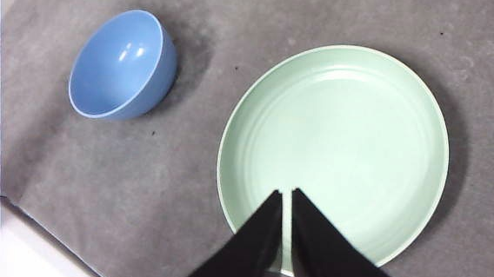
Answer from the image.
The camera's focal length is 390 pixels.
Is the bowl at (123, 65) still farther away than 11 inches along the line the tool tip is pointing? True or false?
true
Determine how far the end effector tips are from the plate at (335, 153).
8.8 inches
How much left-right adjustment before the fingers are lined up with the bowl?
left by 8.0 inches
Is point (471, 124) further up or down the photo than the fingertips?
up
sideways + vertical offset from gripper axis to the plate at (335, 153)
right by 1.7 inches and down by 3.5 inches
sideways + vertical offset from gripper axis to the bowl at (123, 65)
left by 8.0 inches and down by 2.2 inches
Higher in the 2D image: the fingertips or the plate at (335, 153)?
the plate at (335, 153)
